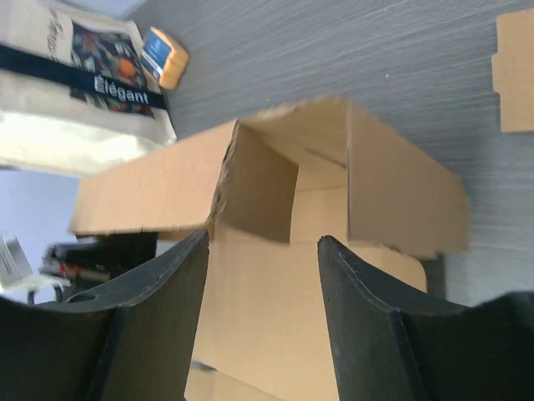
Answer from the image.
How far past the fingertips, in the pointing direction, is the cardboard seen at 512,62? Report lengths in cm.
13.1cm along the approach axis.

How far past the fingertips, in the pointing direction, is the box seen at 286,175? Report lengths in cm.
6.4cm along the approach axis.

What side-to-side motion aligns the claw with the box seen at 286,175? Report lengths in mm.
I'd say 14mm right.

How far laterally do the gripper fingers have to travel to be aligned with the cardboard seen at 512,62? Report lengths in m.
0.168m right.

